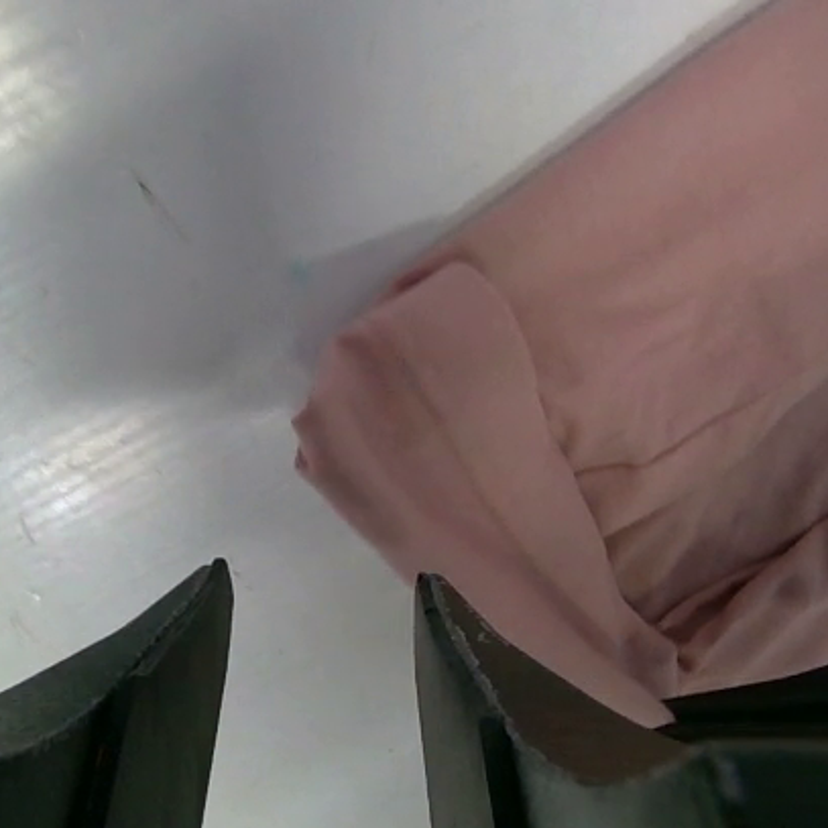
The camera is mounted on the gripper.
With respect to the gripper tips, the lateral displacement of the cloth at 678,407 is 9.6 cm to the right.
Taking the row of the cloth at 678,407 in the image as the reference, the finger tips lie below it.
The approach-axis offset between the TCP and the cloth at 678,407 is 8.0 cm.
